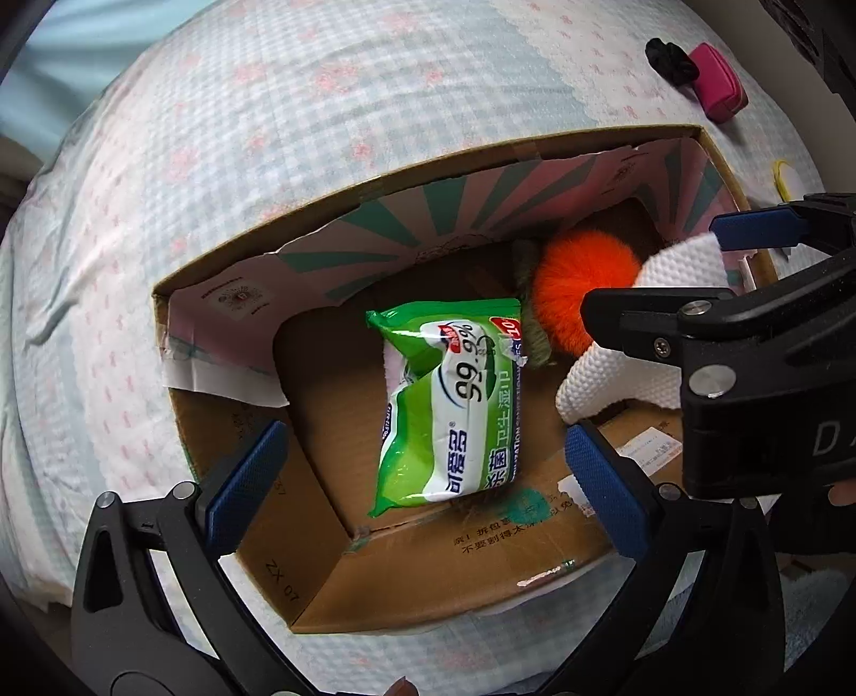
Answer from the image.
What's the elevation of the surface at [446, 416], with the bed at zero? About 3.6 inches
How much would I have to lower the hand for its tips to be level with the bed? About 3.0 inches
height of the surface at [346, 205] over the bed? About 3.7 inches
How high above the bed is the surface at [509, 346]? About 3.2 inches
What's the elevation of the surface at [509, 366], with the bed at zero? About 3.3 inches
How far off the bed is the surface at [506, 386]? About 3.3 inches
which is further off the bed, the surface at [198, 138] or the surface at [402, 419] The surface at [402, 419]
